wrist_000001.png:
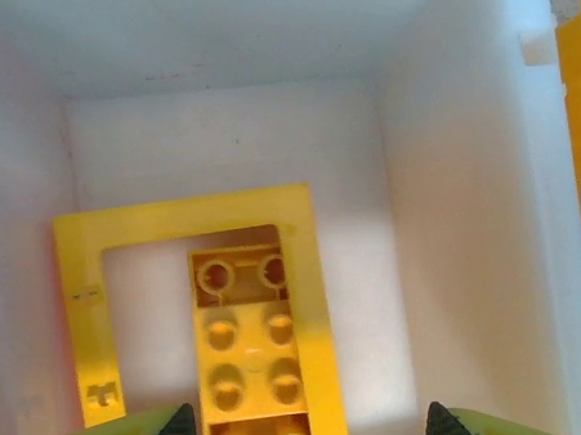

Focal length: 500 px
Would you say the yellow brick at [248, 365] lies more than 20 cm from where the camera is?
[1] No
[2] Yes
1
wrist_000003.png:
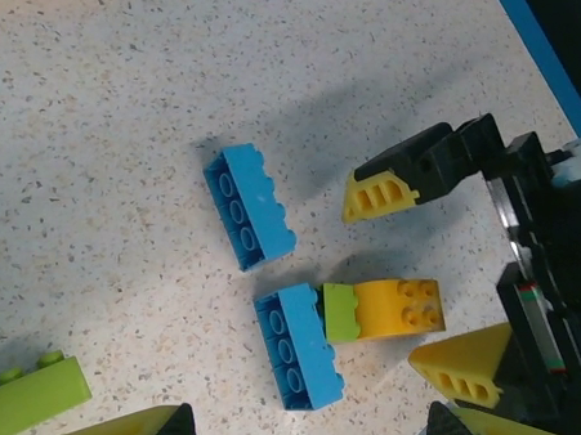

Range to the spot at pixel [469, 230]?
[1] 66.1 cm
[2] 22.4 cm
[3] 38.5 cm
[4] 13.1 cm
3
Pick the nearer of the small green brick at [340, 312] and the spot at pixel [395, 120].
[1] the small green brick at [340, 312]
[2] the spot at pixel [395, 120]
1
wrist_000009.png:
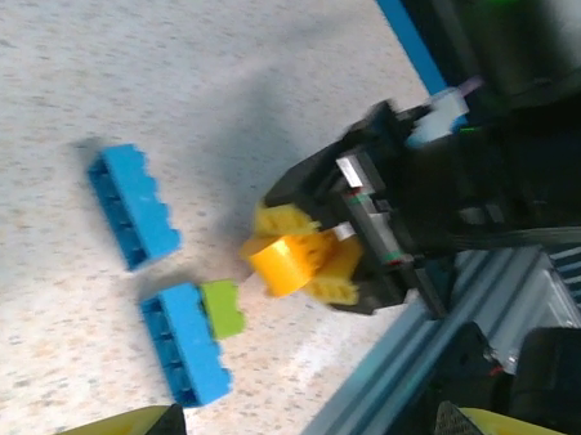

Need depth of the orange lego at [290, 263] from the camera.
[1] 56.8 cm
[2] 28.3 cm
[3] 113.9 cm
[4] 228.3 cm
2
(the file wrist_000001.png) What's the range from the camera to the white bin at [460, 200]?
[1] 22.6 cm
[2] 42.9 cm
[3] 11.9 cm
3
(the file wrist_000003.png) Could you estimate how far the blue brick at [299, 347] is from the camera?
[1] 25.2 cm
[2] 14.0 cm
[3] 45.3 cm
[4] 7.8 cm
1
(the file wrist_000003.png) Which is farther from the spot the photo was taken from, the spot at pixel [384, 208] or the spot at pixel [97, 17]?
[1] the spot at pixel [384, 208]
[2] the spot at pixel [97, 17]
2
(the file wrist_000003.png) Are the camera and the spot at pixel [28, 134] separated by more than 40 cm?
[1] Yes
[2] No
2
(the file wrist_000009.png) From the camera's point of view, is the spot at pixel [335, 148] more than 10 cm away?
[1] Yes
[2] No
1
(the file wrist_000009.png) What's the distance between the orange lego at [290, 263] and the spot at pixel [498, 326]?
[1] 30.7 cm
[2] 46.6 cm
1
